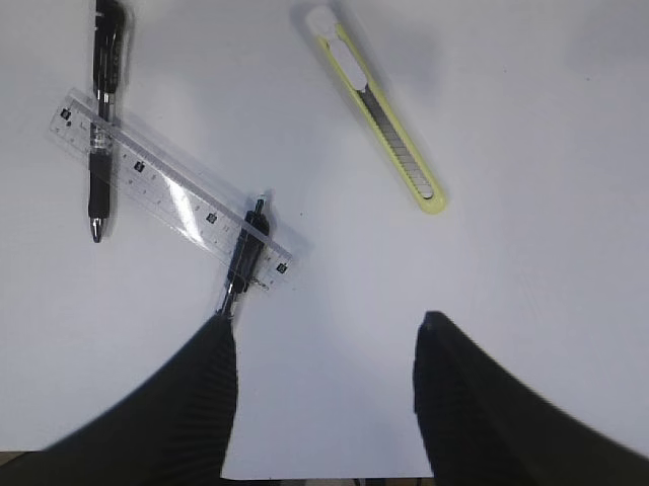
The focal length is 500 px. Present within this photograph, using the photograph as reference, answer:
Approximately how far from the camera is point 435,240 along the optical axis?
0.290m

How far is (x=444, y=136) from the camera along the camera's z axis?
277 millimetres

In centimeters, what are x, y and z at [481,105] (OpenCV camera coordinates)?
(8.4, -6.4, 27.2)

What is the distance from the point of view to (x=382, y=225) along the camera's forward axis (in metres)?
0.291

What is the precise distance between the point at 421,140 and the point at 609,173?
103 mm

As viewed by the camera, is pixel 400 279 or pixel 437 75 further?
pixel 400 279

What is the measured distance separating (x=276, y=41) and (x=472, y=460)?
0.800 feet

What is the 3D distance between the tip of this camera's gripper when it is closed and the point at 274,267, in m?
0.171

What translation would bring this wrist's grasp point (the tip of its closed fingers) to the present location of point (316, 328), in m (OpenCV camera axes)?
(-0.005, 0.039, 0.186)

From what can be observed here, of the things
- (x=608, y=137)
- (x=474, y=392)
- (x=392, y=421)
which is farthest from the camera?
(x=392, y=421)

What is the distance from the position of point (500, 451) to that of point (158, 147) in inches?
10.52

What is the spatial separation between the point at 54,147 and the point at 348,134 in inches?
6.90

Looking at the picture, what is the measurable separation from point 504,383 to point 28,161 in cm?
30.8

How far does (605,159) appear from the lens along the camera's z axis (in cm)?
27.2

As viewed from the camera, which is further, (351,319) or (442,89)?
(351,319)

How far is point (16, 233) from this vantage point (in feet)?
1.024

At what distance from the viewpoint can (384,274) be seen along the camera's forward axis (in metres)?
0.297

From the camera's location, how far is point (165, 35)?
0.280 meters

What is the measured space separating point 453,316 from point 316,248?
9.1 centimetres

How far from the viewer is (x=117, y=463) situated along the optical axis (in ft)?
0.209

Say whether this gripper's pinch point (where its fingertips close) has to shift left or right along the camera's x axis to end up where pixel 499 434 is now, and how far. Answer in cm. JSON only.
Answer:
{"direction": "right", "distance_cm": 2.5}

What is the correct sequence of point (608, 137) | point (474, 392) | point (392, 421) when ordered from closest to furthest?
point (474, 392) → point (608, 137) → point (392, 421)

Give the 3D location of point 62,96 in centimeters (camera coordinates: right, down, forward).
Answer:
(-15.3, -7.4, 29.2)

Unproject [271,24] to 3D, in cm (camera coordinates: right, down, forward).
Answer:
(-3.0, -10.9, 27.3)

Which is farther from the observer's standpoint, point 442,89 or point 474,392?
point 442,89

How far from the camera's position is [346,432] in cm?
31.9

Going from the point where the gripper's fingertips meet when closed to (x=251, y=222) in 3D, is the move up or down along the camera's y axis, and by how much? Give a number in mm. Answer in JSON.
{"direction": "up", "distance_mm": 27}
